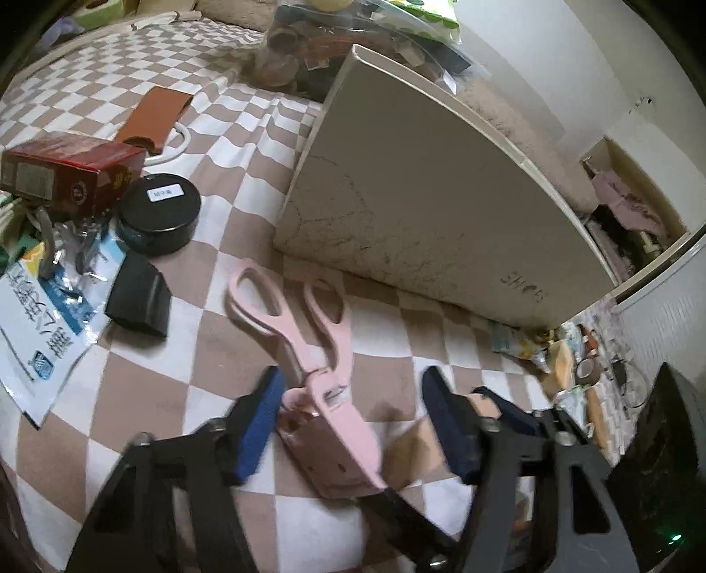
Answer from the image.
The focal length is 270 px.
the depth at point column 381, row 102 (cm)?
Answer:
8.4 cm.
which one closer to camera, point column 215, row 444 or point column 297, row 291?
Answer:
Point column 215, row 444.
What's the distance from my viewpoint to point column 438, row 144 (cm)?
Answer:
9.8 cm.
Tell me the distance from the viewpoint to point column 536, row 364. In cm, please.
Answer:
22.6 cm.
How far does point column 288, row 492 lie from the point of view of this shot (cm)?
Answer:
8.9 cm.
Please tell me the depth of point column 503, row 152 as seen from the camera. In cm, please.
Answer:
9.6 cm.
